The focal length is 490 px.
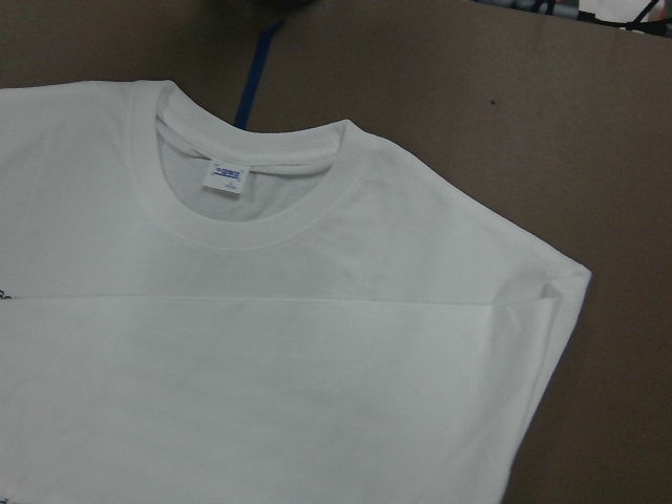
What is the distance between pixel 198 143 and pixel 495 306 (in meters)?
0.256

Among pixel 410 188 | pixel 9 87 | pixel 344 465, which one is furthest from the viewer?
pixel 9 87

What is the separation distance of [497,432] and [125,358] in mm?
268

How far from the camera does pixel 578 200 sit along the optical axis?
14.11 inches

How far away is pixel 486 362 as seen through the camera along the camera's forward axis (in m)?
0.342

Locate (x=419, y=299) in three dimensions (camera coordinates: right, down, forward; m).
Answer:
(0.060, 0.036, 0.353)

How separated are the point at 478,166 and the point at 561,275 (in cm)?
10.0

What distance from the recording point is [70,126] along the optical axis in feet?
1.273

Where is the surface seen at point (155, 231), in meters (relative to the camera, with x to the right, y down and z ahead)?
(-0.139, -0.014, 0.372)

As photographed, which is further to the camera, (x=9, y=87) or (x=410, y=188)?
(x=9, y=87)

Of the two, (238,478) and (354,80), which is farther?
(354,80)

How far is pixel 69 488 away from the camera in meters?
0.343

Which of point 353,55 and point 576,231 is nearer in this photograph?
point 576,231

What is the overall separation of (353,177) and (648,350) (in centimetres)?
24.3

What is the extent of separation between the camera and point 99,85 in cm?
39.2

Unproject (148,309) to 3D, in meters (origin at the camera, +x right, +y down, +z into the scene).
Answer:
(-0.141, 0.044, 0.362)

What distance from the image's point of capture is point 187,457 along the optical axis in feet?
1.129

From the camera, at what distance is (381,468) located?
1.104 ft

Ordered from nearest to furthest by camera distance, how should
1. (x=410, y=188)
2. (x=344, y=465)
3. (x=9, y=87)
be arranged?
1. (x=344, y=465)
2. (x=410, y=188)
3. (x=9, y=87)

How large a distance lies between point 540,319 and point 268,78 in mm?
276

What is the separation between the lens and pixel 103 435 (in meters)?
0.349

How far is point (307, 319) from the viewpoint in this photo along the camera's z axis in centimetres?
35.6

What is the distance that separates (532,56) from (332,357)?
0.278 metres
